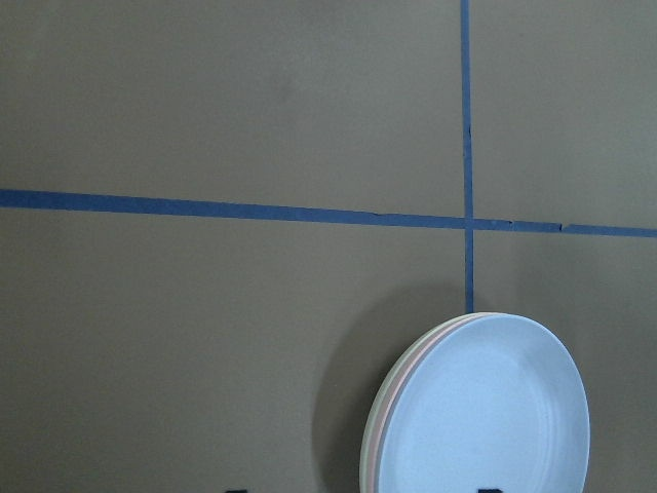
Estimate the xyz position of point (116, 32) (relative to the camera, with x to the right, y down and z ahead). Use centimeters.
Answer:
(-13.2, -13.5, 29.7)

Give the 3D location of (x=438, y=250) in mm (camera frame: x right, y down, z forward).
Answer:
(94, 1, 410)

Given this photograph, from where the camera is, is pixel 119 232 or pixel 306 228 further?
pixel 306 228

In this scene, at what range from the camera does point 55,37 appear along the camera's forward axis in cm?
28.1

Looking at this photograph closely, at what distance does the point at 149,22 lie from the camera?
0.306 meters

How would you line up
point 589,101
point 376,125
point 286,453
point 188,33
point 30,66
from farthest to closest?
point 589,101
point 376,125
point 286,453
point 188,33
point 30,66

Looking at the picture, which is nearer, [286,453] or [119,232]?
[119,232]

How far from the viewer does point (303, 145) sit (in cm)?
35.4

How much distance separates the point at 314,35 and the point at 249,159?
112 mm

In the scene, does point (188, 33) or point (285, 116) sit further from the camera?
point (285, 116)

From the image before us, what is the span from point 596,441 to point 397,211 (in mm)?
344

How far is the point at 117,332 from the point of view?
29.2 cm

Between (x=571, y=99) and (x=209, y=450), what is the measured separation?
1.575 feet

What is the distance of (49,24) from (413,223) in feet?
0.938

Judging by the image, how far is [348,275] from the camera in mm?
368

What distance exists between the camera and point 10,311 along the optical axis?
267 mm

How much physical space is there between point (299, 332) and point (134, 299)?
0.376 ft

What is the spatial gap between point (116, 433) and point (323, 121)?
10.01 inches

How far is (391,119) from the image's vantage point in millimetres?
392

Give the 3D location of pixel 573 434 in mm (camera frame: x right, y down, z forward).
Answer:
(224, 170, 437)

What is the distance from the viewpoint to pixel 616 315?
52.6 cm

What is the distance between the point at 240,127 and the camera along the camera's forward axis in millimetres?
332

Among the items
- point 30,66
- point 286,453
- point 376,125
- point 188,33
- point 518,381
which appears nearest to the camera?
point 30,66
